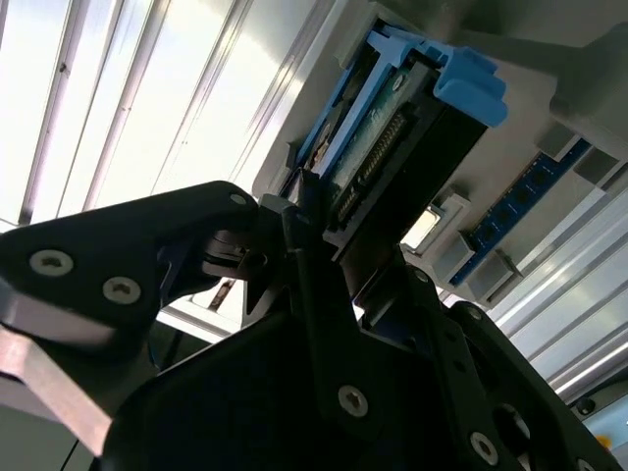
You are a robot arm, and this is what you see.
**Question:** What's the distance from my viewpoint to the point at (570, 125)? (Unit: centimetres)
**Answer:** 11.3 cm

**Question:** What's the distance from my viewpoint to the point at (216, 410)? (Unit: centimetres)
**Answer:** 6.1 cm

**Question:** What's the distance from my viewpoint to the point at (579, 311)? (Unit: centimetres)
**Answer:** 33.5 cm

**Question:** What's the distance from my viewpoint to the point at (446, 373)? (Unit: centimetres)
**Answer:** 8.0 cm

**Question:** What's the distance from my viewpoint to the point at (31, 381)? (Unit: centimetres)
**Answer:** 6.5 cm

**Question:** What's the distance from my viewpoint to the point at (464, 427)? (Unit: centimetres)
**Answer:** 7.0 cm

